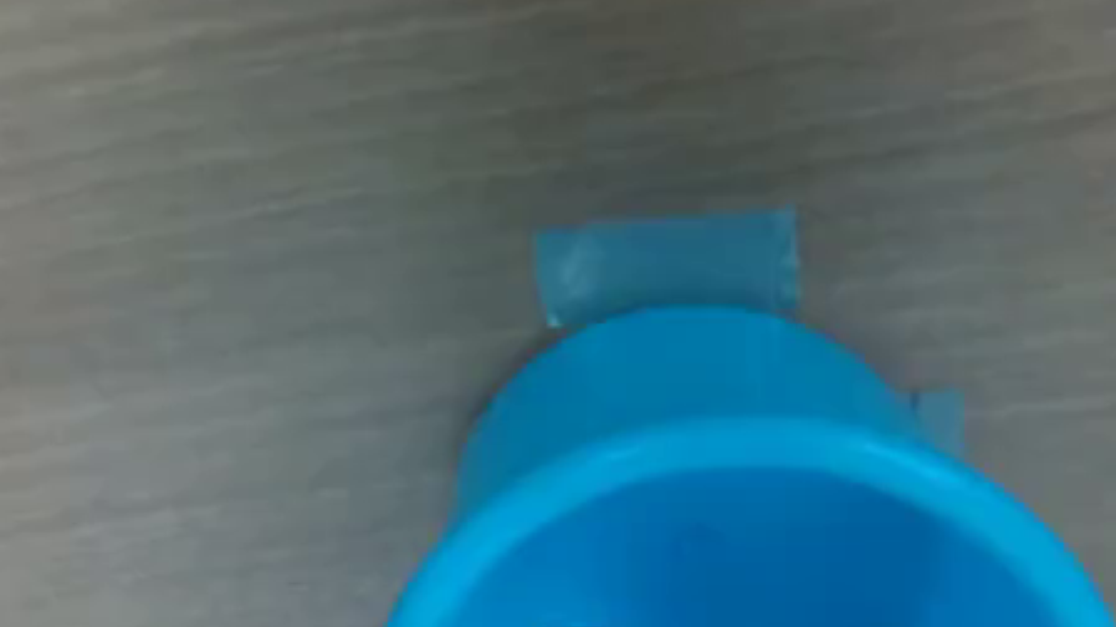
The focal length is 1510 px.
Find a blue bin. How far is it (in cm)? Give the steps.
Location: (694, 439)
Edges: (433, 554), (1067, 554)
Size in the image = 1067 - 433 = 634 px
Physical size ~ 7.7 cm
Distance = focal length * physical size / size in the image = 1510 * 7.7 / 634 = 18.3 cm
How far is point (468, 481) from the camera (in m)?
0.225
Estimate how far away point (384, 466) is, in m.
0.272
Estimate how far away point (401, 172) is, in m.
0.258
